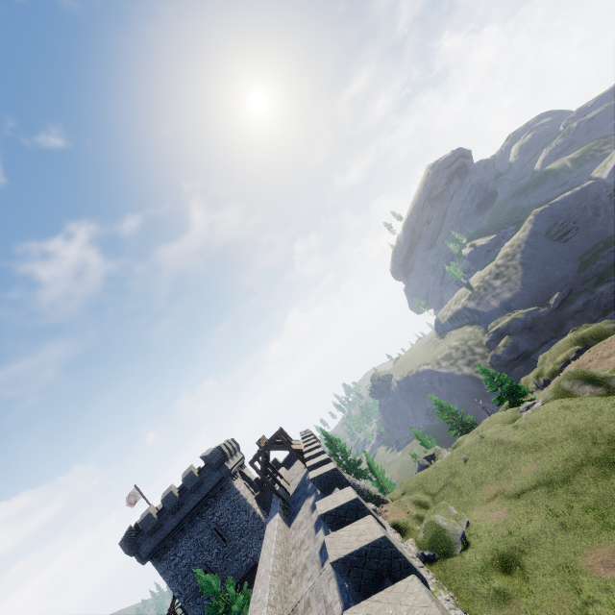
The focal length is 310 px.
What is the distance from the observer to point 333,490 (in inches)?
534

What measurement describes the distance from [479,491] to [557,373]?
3066 centimetres

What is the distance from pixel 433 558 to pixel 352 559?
74.8 ft

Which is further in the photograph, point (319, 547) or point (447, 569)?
point (447, 569)

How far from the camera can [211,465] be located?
31.5m

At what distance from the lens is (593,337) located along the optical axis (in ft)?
151

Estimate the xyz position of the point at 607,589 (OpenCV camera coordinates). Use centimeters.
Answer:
(1505, 1413, 1541)

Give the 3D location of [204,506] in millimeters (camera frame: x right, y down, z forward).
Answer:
(-10398, 20071, 30953)

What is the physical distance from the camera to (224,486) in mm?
31578

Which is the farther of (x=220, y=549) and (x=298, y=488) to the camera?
(x=220, y=549)

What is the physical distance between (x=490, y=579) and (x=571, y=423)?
46.8 feet

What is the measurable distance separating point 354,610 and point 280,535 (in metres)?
13.5

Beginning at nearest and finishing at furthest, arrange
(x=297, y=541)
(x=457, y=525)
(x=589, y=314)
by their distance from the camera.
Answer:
1. (x=297, y=541)
2. (x=457, y=525)
3. (x=589, y=314)

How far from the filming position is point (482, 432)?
34.3 meters

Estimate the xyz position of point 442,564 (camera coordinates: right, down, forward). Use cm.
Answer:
(967, 1842, 2203)

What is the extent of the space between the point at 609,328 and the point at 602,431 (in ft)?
107

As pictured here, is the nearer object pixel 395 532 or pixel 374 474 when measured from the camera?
pixel 395 532

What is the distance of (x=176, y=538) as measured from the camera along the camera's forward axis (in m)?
30.0

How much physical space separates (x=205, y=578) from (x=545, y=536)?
23.6m

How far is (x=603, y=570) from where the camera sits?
16.3 m

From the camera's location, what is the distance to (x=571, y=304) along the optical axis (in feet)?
249

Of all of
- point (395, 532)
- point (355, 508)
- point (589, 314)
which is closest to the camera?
point (355, 508)

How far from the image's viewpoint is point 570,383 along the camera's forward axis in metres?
29.7
